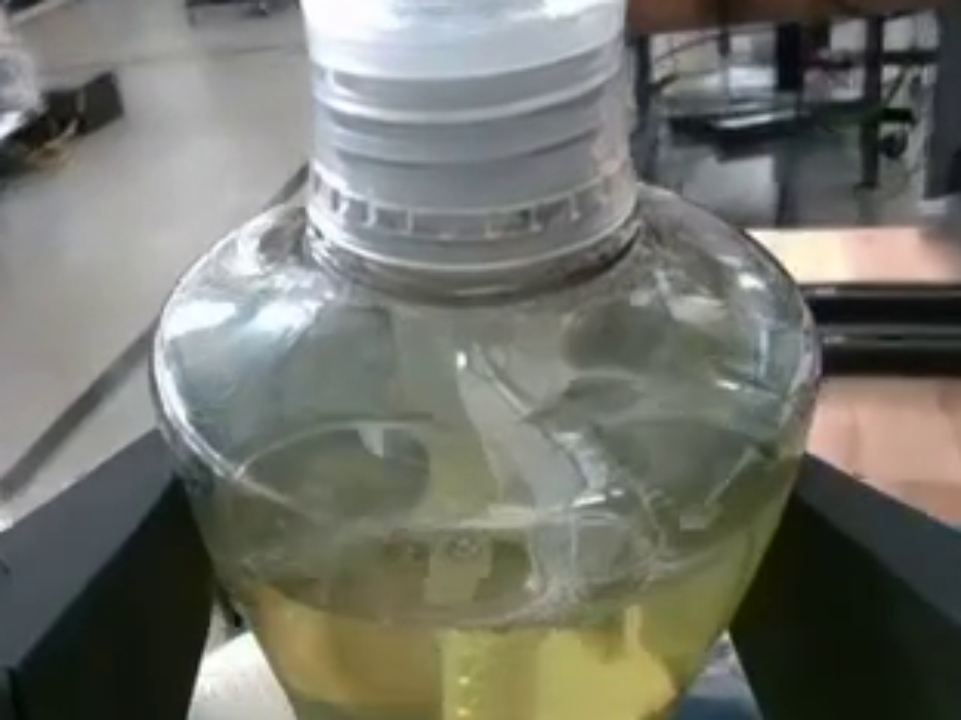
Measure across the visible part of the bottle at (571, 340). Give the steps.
Actual size ≈ 5.7 cm
Opposite edges: (215, 250), (811, 401)
Size in the image = √((811 - 215)² + (401 - 250)²) = 615 px
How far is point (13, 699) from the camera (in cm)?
5.6
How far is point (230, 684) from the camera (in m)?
0.321
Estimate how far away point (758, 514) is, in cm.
8.5
